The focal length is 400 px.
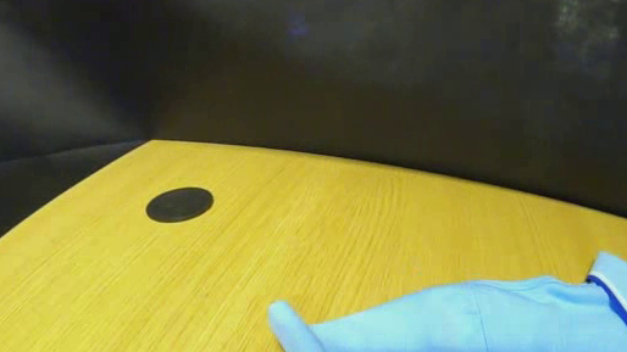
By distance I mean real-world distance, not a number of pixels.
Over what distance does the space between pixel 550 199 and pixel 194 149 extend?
0.344 metres

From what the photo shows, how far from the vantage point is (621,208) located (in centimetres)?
29.9

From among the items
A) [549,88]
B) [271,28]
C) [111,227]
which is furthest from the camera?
[271,28]

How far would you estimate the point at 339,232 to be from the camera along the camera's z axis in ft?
0.791

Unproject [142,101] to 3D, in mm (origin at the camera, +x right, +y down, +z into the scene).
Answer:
(-177, -98, 379)

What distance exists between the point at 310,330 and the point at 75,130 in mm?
390

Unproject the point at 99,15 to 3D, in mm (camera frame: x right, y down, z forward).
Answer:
(-221, -210, 335)

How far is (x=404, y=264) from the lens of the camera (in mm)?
210

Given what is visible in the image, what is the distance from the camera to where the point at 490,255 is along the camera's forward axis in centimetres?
22.3

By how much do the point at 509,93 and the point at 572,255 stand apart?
0.155 meters

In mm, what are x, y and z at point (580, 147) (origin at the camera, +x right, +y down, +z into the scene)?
(231, -44, 289)

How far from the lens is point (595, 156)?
28.7 cm

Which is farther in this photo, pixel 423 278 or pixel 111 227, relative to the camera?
pixel 111 227

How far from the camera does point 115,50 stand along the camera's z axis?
35.2cm

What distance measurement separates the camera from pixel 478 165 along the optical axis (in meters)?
0.327

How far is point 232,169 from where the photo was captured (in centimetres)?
32.8

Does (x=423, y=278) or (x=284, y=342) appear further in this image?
(x=423, y=278)

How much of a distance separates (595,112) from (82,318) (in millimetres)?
403

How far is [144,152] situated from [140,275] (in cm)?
21.1

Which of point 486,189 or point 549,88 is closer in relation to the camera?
point 549,88

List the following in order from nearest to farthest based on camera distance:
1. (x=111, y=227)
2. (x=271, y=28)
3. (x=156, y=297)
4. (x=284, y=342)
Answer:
(x=284, y=342)
(x=156, y=297)
(x=111, y=227)
(x=271, y=28)

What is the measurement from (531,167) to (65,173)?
499mm

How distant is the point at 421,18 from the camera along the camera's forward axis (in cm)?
28.1
